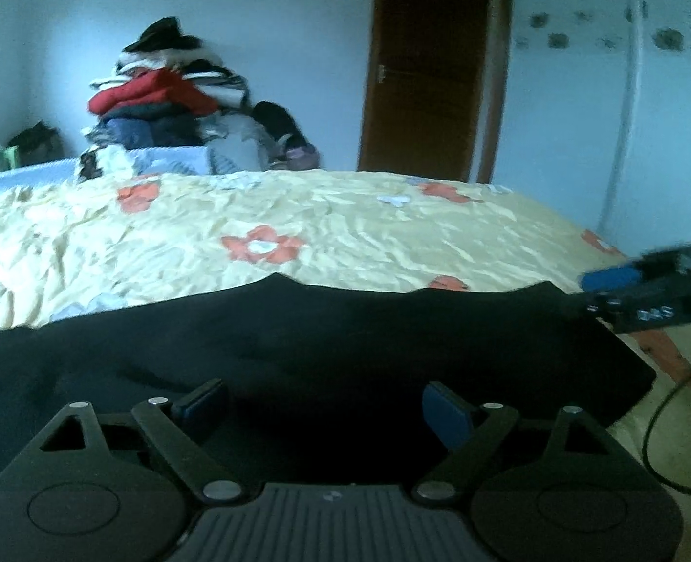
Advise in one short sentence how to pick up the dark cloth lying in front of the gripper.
Pinch a raised fold of the cloth and lift it slowly so it doesn't drag the bedspread along.

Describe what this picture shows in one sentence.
A gripper faces a black cloth spread on a bed with a floral cover, with a pile of clothes and a door behind it.

Please estimate how far the bed at column 384, row 225 lies from the brown door at column 428, row 74. Use centimetres. Tell me briefly.
About 226.9 centimeters apart.

Less than 100 centimeters between the lens and the brown door at column 428, row 74?
no

Compute the depth of the bed at column 384, row 225 in camera coordinates. Use centimetres. Tell me briefly.
It's about 49.4 centimeters away.

Quick sanity check: the point at column 287, row 333 more than 30 centimeters out from the camera?
no

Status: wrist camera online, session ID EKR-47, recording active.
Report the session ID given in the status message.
EKR-47

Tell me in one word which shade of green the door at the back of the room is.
Brown.

